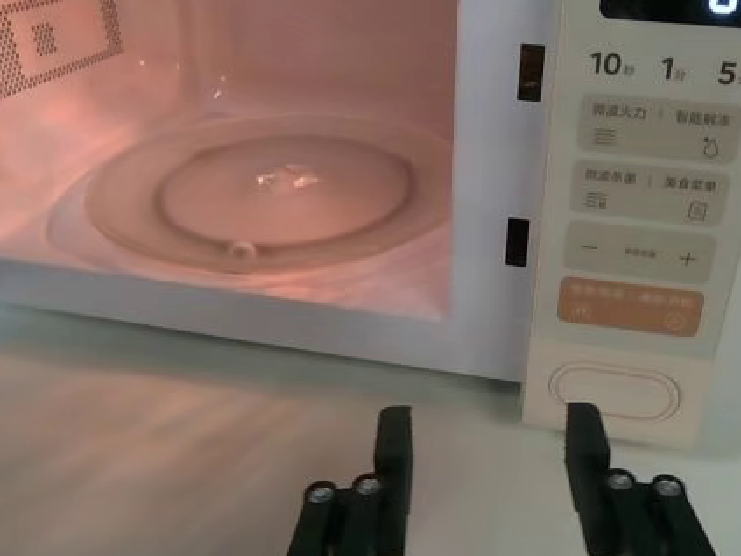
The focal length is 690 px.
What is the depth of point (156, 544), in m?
0.31
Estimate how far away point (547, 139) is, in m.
0.29
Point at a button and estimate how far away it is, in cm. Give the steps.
Location: (626, 393)
Endpoints: (550, 386), (678, 398)
Size in the image = sqrt((678 - 550)^2 + (398 - 386)^2) = 129 px
Real size ≈ 6.3 cm
Distance from the camera = focal length * real size / size in the image = 690 * 6.3 / 129 = 33.7 cm
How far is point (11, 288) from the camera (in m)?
0.42
